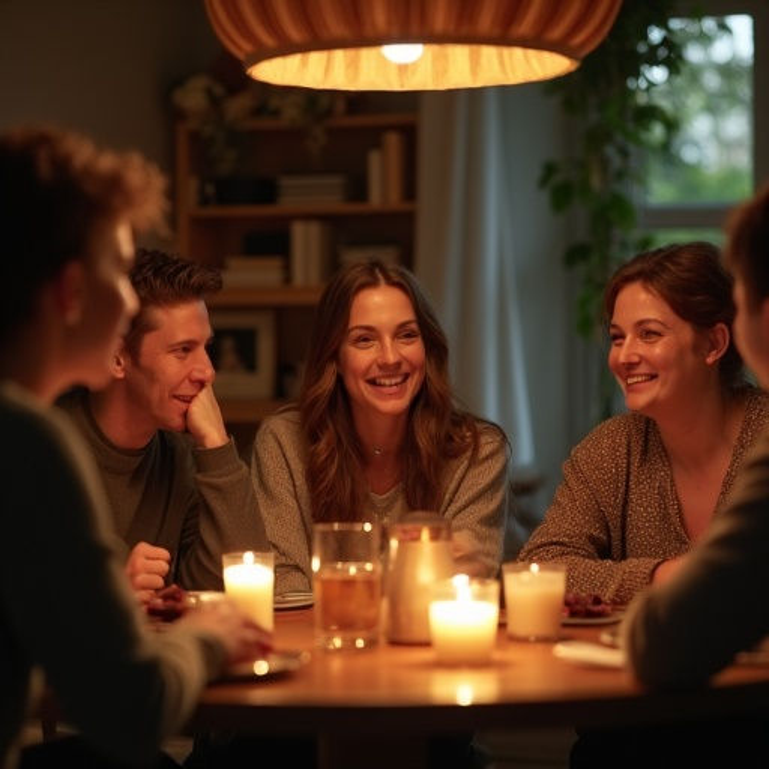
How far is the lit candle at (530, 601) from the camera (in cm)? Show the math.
Endpoints: (533, 562), (533, 641)
Physical span ≈ 10.1 cm
Span in pixels = 641 - 562 = 79 px
Focal length ≈ 1500 px
Distance from the camera = focal length × physical span / span in pixels = 1500 × 10.1 / 79 = 191.8 cm
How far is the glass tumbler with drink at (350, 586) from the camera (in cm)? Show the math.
Endpoints: (344, 523), (349, 650)
Physical span ≈ 15.9 cm
Span in pixels = √((349 - 344)² + (650 - 523)²) = 127 px
Distance from the camera = focal length × physical span / span in pixels = 1500 × 15.9 / 127 = 187.8 cm
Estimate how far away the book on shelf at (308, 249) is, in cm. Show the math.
Endpoints: (311, 220), (311, 286)
Physical span ≈ 23.5 cm
Span in pixels = 286 - 220 = 66 px
Distance from the camera = focal length × physical span / span in pixels = 1500 × 23.5 / 66 = 534.1 cm
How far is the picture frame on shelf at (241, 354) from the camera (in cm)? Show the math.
Endpoints: (241, 310), (241, 398)
Physical span ≈ 32.0 cm
Span in pixels = 398 - 310 = 88 px
Distance from the camera = focal length × physical span / span in pixels = 1500 × 32.0 / 88 = 545.5 cm
